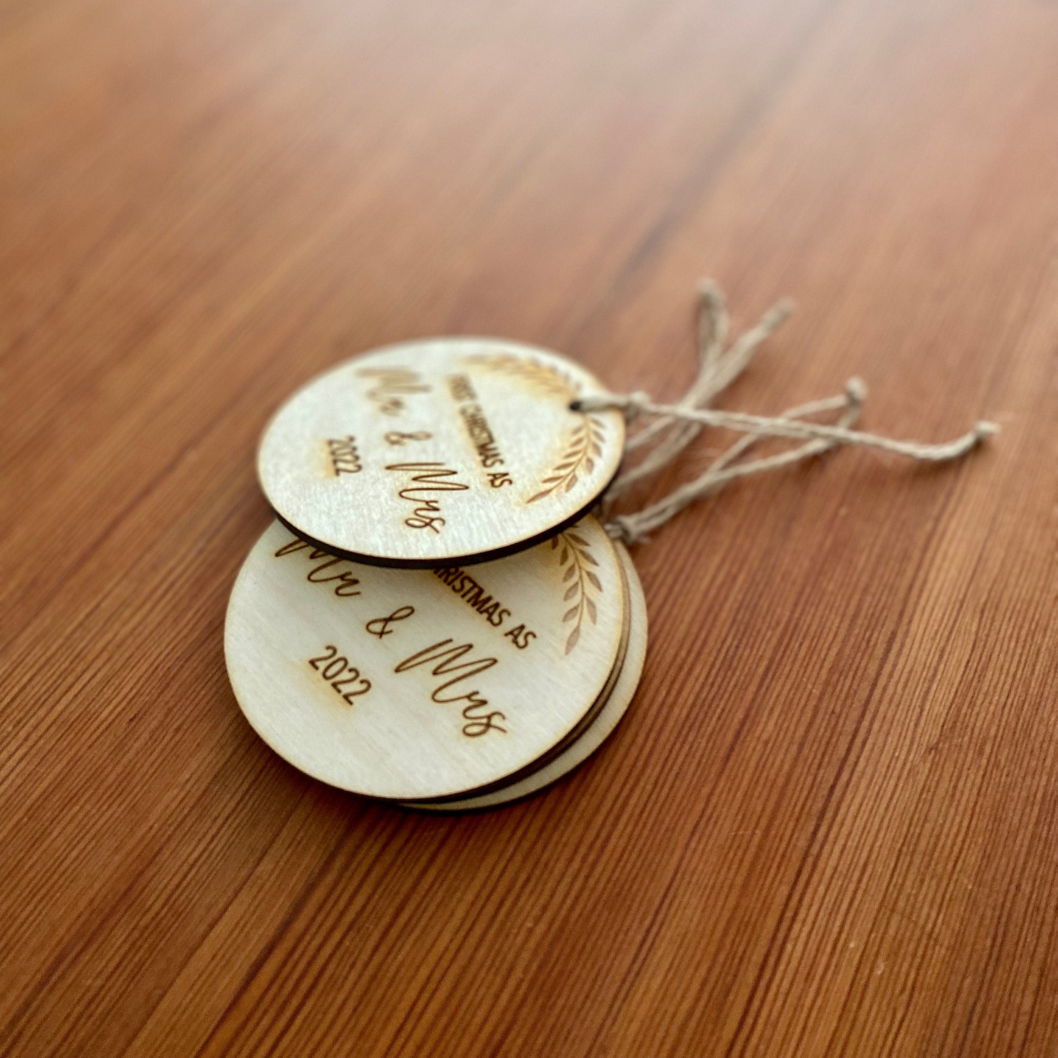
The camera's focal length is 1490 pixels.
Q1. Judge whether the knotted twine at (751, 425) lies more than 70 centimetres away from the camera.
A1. No

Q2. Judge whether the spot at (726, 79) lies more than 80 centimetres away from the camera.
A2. No

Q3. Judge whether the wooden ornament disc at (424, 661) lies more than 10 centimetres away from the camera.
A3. Yes

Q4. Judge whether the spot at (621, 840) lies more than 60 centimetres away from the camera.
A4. No

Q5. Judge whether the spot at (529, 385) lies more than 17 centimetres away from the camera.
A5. Yes

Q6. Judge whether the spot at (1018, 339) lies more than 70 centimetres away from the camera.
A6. No

